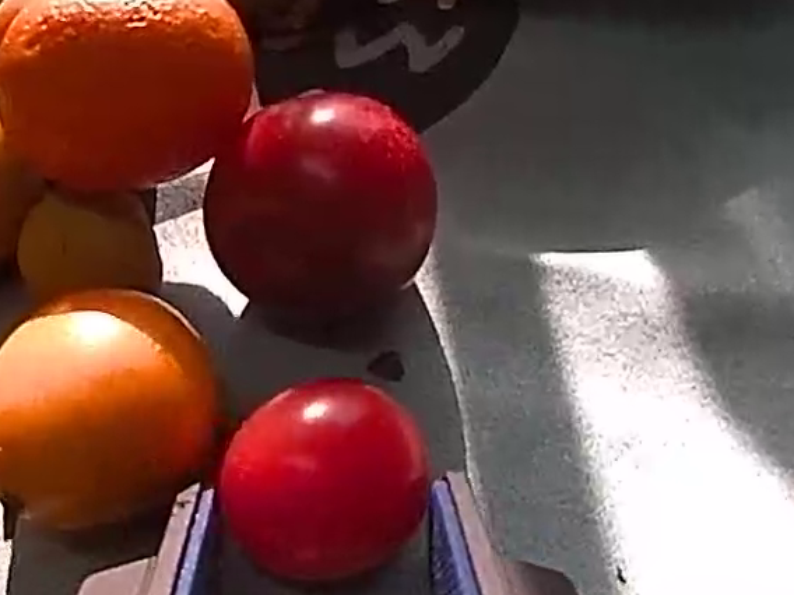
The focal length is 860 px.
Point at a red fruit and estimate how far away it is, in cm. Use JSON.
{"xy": [320, 490], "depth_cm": 11.0}
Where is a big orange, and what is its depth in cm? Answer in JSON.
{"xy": [126, 80], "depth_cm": 12.9}
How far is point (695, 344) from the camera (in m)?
0.144
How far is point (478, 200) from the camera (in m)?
0.169
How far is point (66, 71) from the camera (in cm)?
12.7
